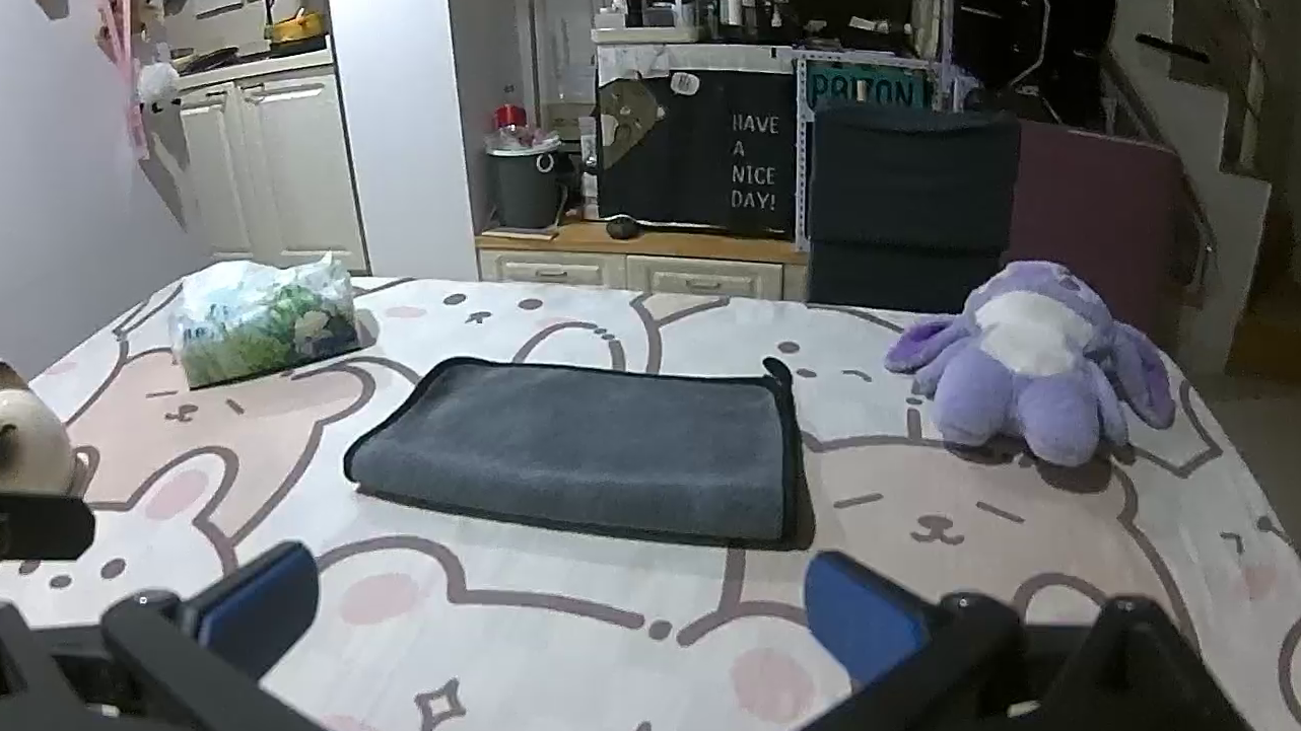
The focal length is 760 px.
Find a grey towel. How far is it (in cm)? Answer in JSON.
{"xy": [538, 444], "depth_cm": 53.1}
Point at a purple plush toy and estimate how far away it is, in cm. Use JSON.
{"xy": [1033, 362], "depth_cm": 47.1}
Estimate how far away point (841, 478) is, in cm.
49.0
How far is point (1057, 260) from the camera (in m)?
1.641
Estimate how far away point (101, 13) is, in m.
0.998
